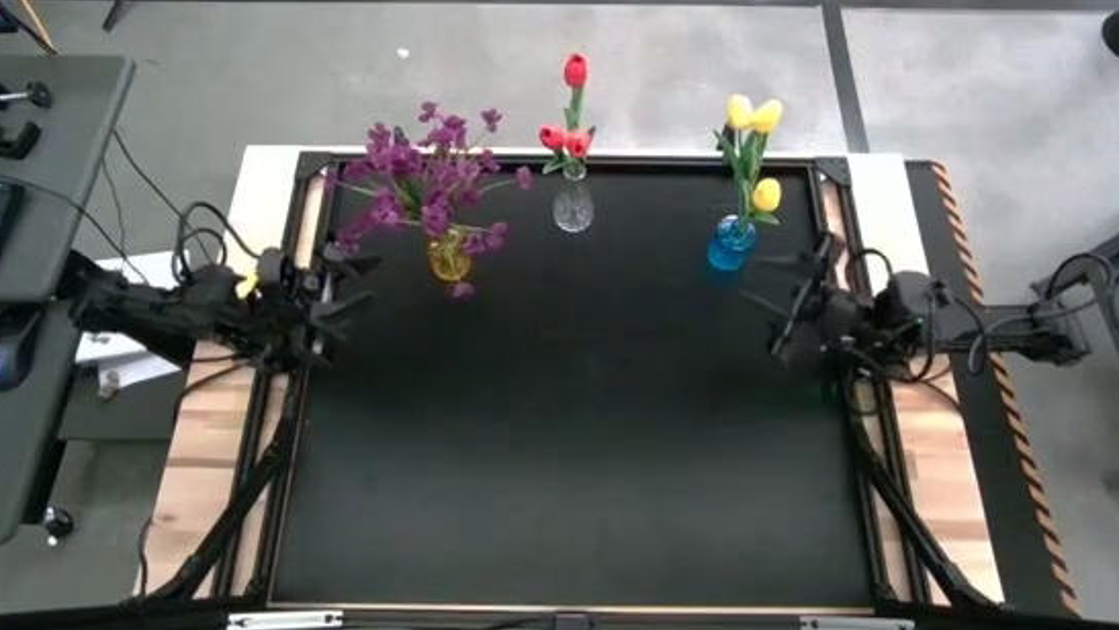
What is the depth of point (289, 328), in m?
0.82
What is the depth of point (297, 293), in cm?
79.5
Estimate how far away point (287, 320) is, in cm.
80.5
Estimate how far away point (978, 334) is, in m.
0.87
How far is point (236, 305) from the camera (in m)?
0.78
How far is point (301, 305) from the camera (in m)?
0.79
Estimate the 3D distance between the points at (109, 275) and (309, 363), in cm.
36.0
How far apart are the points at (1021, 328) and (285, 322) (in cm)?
95.1
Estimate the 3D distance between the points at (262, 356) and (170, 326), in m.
0.14
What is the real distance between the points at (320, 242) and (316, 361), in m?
0.16
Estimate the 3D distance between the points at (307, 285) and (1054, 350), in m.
1.00
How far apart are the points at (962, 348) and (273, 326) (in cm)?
93.9
